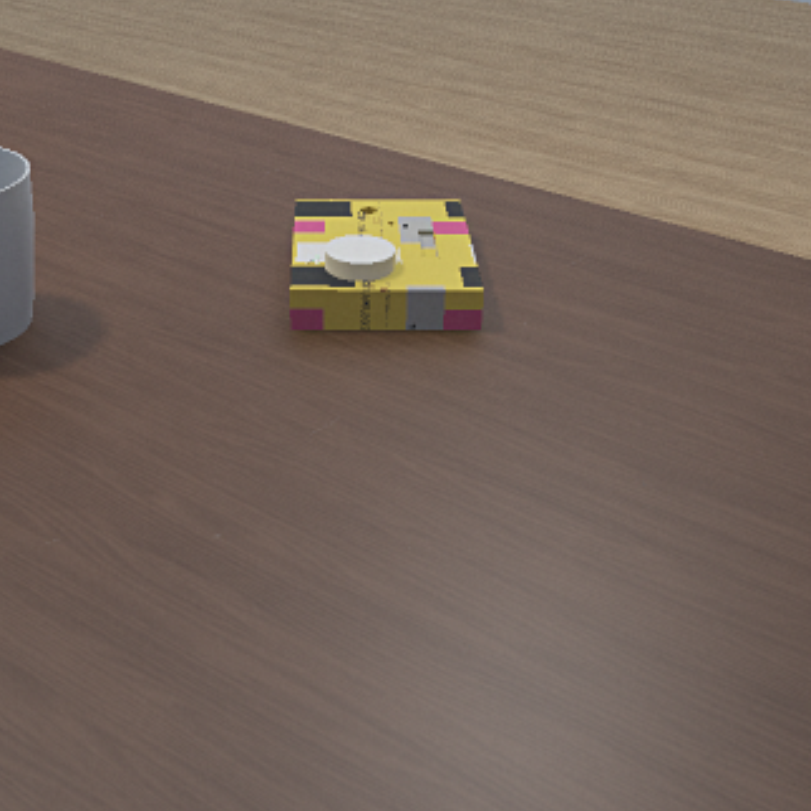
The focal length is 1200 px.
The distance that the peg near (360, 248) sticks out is 1 cm.
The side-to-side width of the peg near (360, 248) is 4 cm.
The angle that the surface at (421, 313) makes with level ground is 90 degrees.
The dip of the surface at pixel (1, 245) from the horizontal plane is 86 degrees.
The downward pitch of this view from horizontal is 31 degrees.
